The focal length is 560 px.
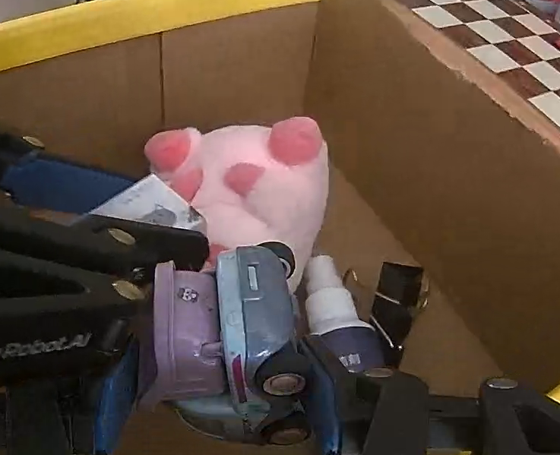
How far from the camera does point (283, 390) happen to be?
4.69 inches

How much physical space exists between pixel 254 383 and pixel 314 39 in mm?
240

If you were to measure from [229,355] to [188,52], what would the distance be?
0.656 feet

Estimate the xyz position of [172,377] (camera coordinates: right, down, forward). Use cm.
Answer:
(-2.2, 3.2, 11.7)

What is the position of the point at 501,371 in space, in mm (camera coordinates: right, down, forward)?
(110, 70, 259)

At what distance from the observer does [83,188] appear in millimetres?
175

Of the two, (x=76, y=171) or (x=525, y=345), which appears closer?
(x=76, y=171)

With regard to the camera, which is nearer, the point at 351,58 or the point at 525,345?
the point at 525,345

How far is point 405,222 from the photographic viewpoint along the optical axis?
0.296 m

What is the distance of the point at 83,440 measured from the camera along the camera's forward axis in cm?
8.9

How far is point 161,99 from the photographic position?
0.289 m

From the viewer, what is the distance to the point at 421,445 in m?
0.073

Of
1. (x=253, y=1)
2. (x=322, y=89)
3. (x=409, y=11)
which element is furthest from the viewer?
(x=409, y=11)

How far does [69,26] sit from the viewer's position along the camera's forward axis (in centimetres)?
23.1

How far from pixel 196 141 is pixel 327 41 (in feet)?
0.337

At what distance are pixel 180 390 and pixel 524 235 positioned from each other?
0.536ft

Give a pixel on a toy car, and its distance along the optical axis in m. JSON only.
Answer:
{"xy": [236, 339], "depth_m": 0.118}

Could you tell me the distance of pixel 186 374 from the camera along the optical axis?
11.8 cm
